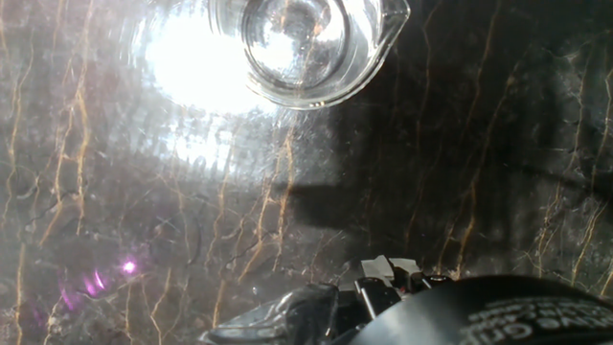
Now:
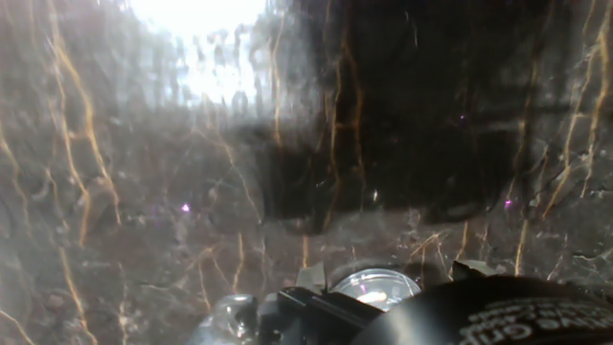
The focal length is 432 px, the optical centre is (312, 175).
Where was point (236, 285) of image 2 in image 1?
[154, 312]
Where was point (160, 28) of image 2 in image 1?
[157, 97]
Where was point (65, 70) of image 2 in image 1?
[78, 109]
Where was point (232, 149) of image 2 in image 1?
[184, 197]
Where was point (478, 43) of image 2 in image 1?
[383, 166]
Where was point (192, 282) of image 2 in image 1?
[119, 300]
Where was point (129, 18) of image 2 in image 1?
[137, 85]
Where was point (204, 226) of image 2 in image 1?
[143, 254]
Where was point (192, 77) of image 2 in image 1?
[170, 137]
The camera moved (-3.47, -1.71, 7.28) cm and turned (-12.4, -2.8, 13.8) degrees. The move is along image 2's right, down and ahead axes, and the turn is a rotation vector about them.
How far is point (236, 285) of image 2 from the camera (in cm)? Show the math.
Same point in image 1: (154, 312)
Lens distortion: small
Corrected for the turn = (154, 312) rotated by (12.4, 2.8, -13.8) degrees = (208, 242)
Parallax in y = 242 - 285 = -43 px
Pixels from centre = 242 - 175 = 67 px
Depth = (focal length * move down - pixels from centre * move ahead) / parallax = (432 * (-1.71) - 67 * 7.28) / (-43) = (-738.72 - 487.76) / (-43) = -1226.48 / (-43) = 28.5 cm
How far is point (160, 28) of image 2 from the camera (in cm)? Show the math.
Same point in image 1: (157, 97)
Lens distortion: small
Corrected for the turn = (157, 97) rotated by (12.4, 2.8, -13.8) degrees = (147, 38)
Parallax in x = 147 - 160 = -13 px
Pixels from centre = 147 - 312 = -165 px
Depth = (focal length * move right - pixels from centre * move ahead) / parallax = (432 * (-3.47) - (-165) * 7.28) / (-13) = (-1499.04 - (-1201.2)) / (-13) = -297.84 / (-13) = 22.9 cm
